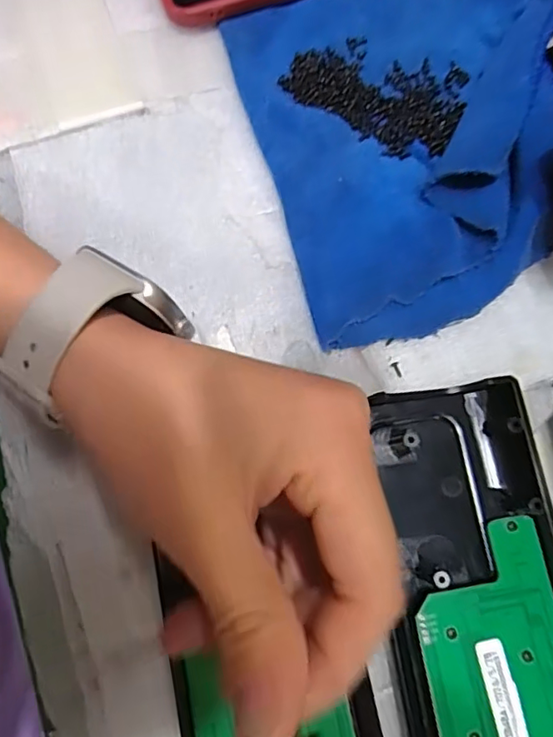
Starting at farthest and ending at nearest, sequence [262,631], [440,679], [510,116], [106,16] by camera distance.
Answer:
[106,16] > [510,116] > [440,679] > [262,631]

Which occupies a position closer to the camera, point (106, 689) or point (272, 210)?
point (106, 689)

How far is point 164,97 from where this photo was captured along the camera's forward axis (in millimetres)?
253

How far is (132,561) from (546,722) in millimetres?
162

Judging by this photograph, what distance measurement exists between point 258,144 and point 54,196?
98 mm

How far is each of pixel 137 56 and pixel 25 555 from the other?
0.770ft

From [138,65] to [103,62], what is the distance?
0.018m

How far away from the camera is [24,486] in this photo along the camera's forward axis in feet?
0.724

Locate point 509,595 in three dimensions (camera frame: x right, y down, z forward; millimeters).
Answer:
(87, 84, 219)

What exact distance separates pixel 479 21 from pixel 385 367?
18.8 cm

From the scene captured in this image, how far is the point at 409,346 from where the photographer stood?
0.244 meters

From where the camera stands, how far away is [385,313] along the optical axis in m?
0.241

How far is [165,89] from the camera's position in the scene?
25.4 centimetres

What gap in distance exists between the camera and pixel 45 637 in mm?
217

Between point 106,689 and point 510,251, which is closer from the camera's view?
point 106,689

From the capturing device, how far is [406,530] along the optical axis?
0.229 m

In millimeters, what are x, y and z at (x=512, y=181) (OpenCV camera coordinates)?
(100, -82, 235)

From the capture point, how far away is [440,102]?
0.859 feet

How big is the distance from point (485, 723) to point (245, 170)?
0.789 ft

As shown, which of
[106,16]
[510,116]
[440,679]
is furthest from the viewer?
[106,16]

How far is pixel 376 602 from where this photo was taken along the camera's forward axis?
13.4 cm

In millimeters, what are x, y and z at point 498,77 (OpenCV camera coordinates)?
(101, -134, 246)

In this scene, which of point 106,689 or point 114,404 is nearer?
point 114,404
